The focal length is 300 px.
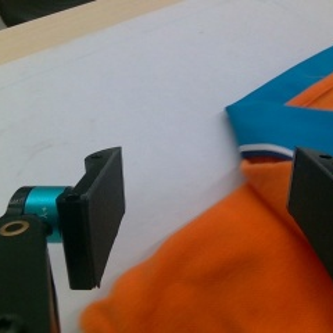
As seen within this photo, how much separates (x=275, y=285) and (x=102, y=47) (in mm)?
223

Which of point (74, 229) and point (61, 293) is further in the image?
point (61, 293)

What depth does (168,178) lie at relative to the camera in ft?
0.613

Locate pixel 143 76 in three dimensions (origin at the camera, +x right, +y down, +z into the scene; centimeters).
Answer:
(-1.8, -7.0, 23.8)

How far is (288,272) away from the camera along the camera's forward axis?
0.135 m

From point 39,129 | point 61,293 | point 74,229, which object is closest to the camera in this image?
point 74,229

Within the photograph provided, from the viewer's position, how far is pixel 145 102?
223mm

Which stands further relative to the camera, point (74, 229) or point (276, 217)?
point (276, 217)

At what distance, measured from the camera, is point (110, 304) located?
5.54 inches

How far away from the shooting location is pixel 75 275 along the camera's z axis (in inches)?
3.19

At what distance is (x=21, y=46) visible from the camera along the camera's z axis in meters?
0.269

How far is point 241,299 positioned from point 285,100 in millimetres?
148

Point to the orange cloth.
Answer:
(219,271)

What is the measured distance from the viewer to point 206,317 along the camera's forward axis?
0.122 metres

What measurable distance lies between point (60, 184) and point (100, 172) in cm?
10.4

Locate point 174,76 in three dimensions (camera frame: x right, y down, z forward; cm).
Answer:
(0.6, -7.1, 23.9)

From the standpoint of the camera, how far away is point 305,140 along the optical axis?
17.8 centimetres

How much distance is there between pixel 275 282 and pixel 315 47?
0.748 feet
